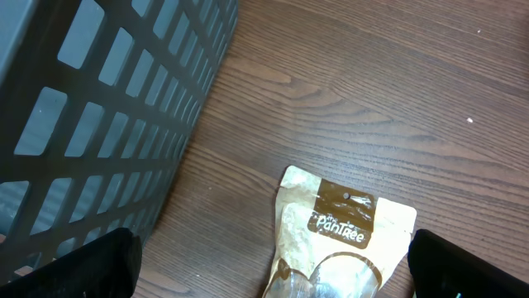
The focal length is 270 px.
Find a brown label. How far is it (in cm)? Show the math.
Position in the image: (342, 218)
Opposite edges: (315, 205), (373, 224)
Apparent span = sqrt((373 - 315)^2 + (224 - 205)^2) = 61 px
True span ≈ 6.9 cm
Distance = focal length * true span / apparent span = 270 * 6.9 / 61 = 30.5 cm
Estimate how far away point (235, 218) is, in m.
0.32
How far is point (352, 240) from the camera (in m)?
0.30
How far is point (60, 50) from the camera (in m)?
0.10
